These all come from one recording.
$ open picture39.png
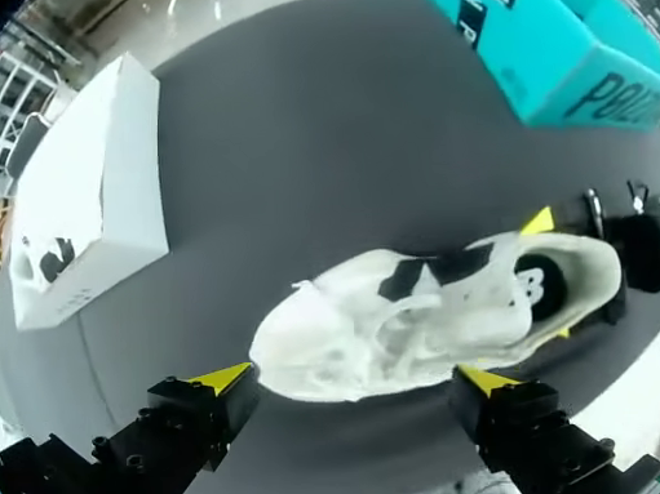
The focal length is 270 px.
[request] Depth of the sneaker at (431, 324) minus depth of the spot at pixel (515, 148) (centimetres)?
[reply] -8.5
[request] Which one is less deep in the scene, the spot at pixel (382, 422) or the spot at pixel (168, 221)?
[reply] spot at pixel (382, 422)
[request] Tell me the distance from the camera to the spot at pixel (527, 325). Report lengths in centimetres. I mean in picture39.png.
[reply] 13.6
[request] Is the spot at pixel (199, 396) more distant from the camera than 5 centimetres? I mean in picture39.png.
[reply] Yes.
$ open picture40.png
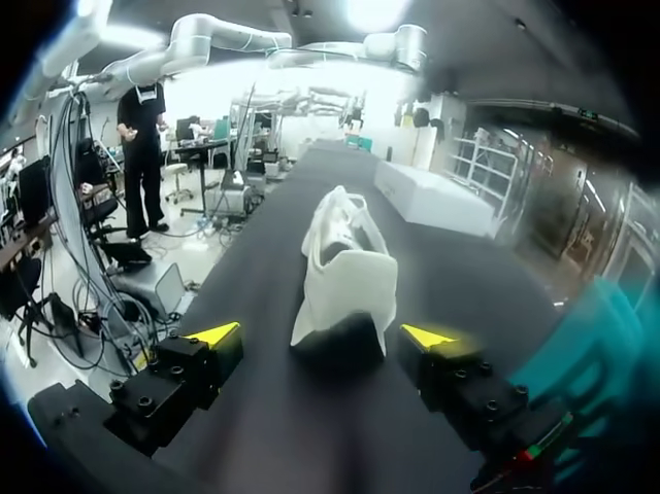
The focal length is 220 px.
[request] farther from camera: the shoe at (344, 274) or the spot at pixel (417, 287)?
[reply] spot at pixel (417, 287)
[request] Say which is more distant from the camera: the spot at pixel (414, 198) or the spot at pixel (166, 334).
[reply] spot at pixel (166, 334)
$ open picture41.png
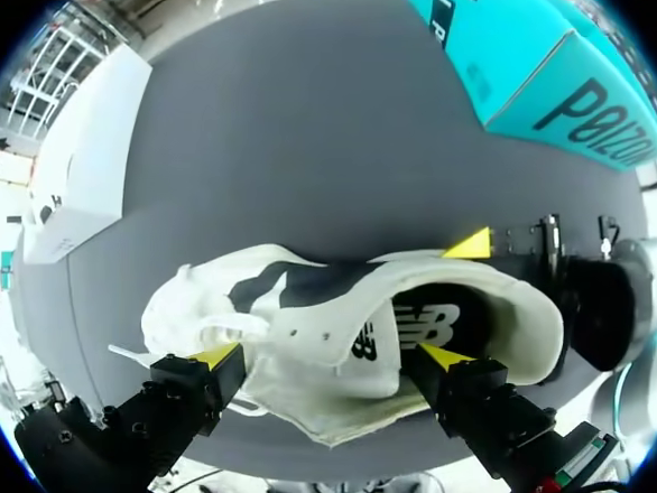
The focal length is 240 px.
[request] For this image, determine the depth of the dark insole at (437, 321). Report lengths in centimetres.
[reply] 14.1
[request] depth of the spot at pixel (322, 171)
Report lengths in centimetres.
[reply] 19.3
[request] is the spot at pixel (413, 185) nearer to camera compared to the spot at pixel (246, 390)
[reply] No.
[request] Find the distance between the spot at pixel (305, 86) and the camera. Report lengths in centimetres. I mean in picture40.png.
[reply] 129.3
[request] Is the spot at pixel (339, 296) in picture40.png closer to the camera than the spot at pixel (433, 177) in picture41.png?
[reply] Yes.
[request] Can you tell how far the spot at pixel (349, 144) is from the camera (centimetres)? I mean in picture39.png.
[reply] 25.8
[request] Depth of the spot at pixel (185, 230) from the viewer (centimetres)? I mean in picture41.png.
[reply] 20.4
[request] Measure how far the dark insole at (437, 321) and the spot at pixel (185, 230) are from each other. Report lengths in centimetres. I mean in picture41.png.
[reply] 23.4
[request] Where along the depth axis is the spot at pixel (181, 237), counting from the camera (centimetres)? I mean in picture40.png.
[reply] 166.5
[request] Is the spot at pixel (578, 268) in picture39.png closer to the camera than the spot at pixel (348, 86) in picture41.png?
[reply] Yes.
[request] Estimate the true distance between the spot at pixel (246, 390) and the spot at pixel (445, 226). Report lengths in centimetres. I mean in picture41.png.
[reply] 18.5
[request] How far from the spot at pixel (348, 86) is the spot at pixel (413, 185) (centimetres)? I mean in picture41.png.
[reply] 12.0
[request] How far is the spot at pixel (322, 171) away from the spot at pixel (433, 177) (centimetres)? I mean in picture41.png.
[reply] 9.5
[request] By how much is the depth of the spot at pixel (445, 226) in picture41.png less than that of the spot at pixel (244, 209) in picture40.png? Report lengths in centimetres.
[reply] 176.5
